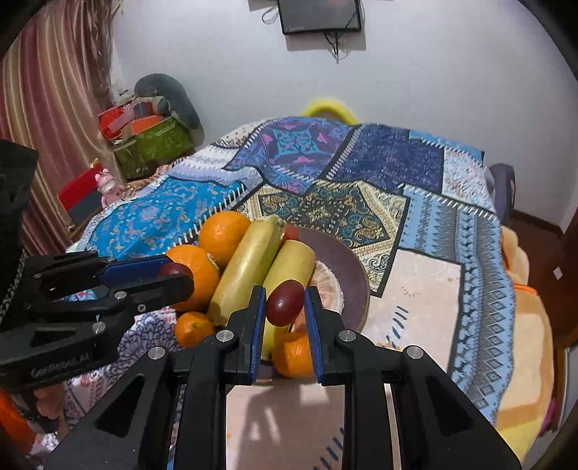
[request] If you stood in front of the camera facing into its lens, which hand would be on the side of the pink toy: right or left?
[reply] right
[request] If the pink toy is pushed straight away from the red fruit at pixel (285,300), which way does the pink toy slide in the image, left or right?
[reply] left
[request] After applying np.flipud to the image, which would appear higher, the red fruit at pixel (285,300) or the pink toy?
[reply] the red fruit
